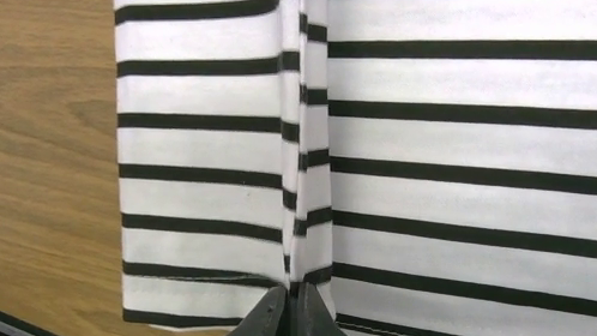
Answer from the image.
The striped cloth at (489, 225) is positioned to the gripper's right.
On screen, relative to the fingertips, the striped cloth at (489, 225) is higher.
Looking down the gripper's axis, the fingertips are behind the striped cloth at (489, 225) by 2.5 cm.
